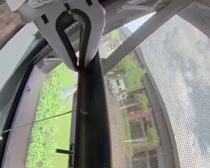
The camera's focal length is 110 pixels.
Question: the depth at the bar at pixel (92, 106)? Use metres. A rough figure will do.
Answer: Roughly 0.13 metres.

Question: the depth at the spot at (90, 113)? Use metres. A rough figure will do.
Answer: Roughly 0.12 metres.

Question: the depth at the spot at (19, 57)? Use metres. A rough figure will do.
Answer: Roughly 1.33 metres.

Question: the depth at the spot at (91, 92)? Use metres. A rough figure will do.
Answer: Roughly 0.14 metres.

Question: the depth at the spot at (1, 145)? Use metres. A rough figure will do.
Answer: Roughly 0.21 metres.

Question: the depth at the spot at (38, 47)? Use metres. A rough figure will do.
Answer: Roughly 0.46 metres.

